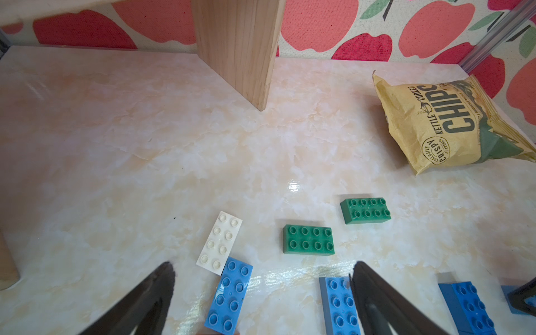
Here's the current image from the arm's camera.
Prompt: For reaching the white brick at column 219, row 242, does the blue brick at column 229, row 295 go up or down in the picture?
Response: up

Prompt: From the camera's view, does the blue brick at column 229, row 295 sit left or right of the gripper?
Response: left

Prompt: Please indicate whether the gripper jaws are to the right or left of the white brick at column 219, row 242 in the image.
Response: right

